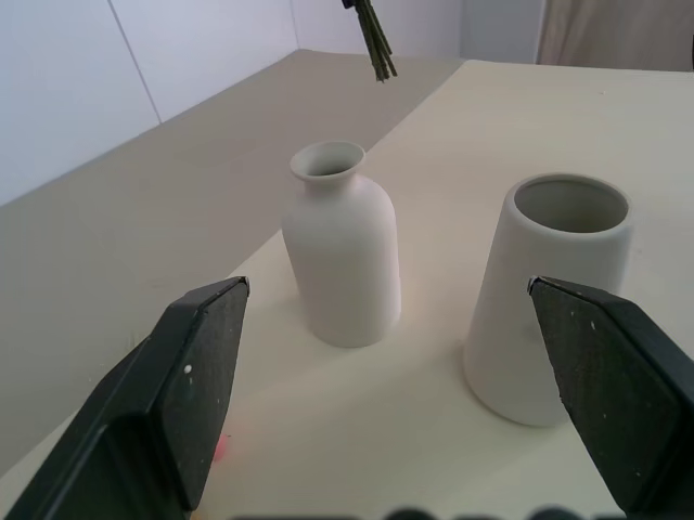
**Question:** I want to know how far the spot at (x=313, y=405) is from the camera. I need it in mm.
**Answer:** around 292mm

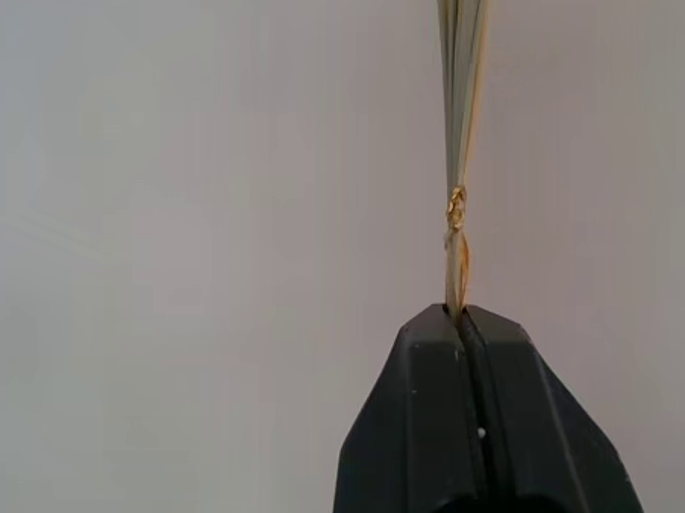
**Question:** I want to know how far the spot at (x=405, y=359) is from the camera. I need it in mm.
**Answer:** around 74mm

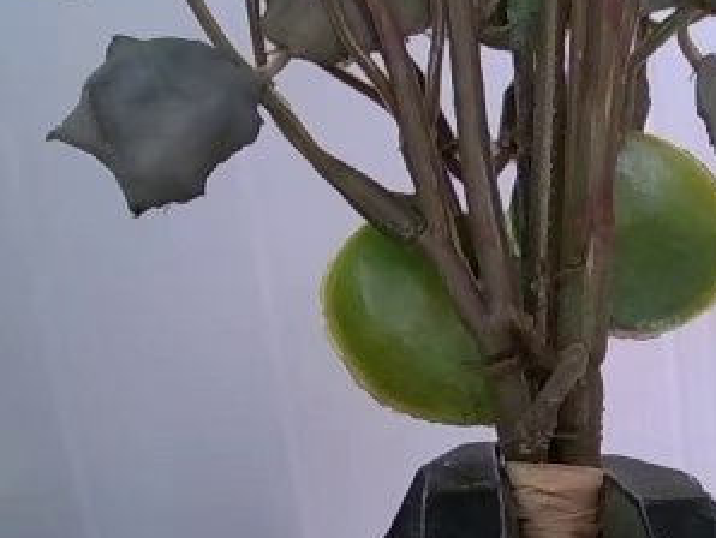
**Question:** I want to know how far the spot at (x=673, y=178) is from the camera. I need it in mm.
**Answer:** around 106mm

